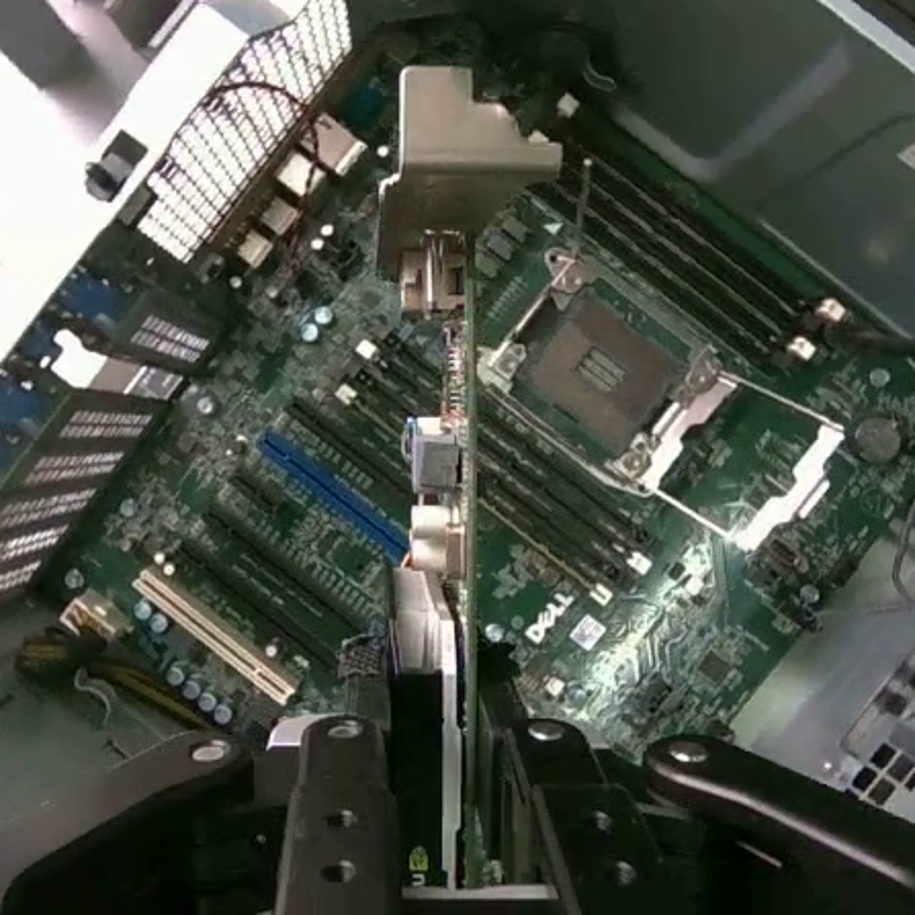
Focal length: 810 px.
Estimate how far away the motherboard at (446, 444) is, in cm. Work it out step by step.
Actual size: about 30.0 cm
Edge pixels: (220, 276), (762, 679)
Size in the image = sqrt((762 - 220)^2 + (679 - 276)^2) = 675 px
Distance from the camera = focal length * actual size / size in the image = 810 * 30.0 / 675 = 36.0 cm
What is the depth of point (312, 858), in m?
0.077
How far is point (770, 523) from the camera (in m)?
0.307
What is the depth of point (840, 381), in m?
0.354
